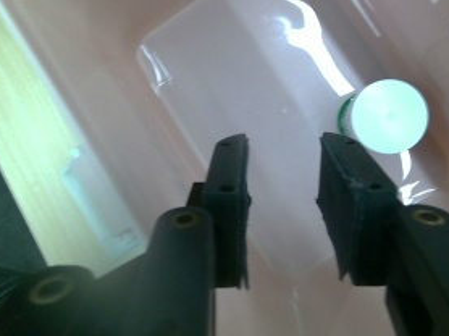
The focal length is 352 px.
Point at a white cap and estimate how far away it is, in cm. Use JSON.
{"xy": [390, 115], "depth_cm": 18.7}
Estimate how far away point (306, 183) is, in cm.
24.3
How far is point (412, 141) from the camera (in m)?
0.184
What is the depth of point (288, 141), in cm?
24.4
